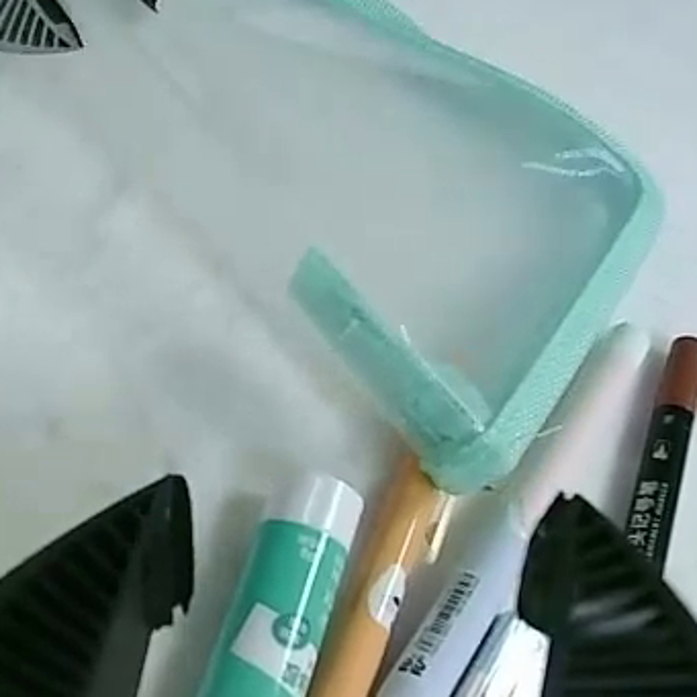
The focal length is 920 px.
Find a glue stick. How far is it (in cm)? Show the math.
Position in the image: (279, 651)
Opposite edges: (210, 666), (306, 694)
Apparent size = √((306 − 210)² + (694 − 666)²) = 100 px
Real size ≈ 1.9 cm
Distance = focal length × real size / apparent size = 920 × 1.9 / 100 = 17.5 cm
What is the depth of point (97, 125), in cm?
23.5
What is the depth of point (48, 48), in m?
0.231
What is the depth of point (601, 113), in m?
0.295
